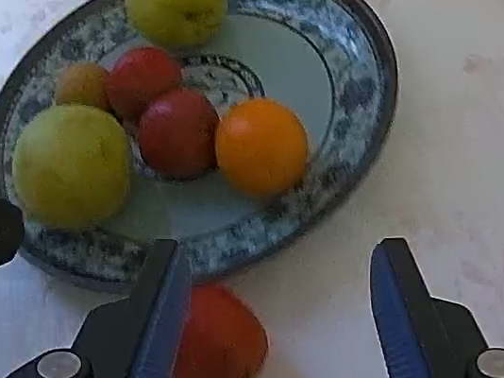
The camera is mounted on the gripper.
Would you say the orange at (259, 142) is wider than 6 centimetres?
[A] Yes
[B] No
B
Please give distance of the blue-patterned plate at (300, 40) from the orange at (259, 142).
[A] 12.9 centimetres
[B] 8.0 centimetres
B
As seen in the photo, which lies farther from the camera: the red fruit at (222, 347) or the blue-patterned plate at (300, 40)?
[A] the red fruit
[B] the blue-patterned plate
B
